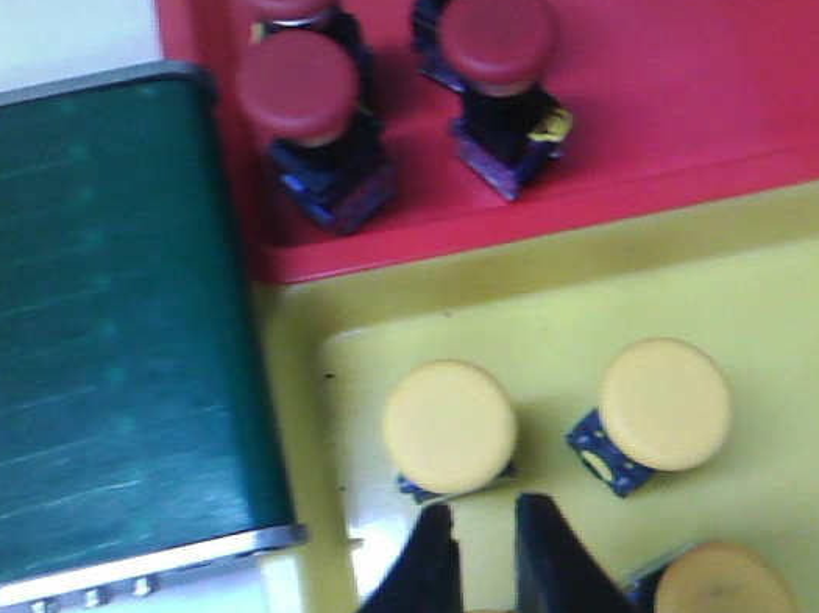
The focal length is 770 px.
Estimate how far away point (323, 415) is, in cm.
29.1
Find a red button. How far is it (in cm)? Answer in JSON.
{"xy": [295, 80], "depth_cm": 24.2}
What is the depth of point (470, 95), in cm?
26.9
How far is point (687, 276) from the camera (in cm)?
30.9
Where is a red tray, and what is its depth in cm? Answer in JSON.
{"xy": [701, 95], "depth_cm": 33.1}
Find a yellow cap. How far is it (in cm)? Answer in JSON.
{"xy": [663, 395], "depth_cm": 21.8}
